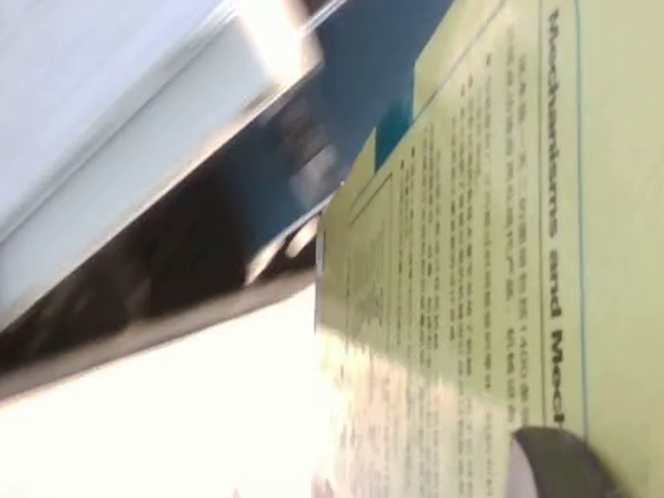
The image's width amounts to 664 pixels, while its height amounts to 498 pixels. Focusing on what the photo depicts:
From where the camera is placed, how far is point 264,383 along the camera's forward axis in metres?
0.523

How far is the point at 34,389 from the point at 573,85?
30.3 cm

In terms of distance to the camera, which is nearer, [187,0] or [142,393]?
[187,0]

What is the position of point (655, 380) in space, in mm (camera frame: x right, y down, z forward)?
(33, 13, 103)

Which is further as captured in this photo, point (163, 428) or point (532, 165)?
point (163, 428)

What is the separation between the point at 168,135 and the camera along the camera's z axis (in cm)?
28.6

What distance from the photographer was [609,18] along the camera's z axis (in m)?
0.121

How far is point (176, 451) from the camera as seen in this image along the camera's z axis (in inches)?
18.67

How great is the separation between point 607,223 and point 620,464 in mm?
28

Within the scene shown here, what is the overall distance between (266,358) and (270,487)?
70 mm

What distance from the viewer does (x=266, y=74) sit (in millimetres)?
262

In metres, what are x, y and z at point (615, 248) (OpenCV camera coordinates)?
(0.032, 0.000, 0.114)

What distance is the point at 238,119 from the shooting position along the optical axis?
0.274 meters

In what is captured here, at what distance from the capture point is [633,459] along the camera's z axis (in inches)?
4.10

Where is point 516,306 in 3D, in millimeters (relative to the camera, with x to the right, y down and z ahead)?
(27, 8, 145)

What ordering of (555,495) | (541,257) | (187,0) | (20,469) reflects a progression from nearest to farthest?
(555,495) < (541,257) < (187,0) < (20,469)

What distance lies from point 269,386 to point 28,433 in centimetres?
14.5

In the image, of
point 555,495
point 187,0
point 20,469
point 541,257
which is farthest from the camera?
point 20,469

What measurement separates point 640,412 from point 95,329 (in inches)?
13.33

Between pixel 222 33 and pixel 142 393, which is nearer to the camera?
pixel 222 33

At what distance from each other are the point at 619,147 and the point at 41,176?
231 mm

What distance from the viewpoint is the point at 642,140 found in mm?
110

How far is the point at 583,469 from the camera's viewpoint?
3.88 inches
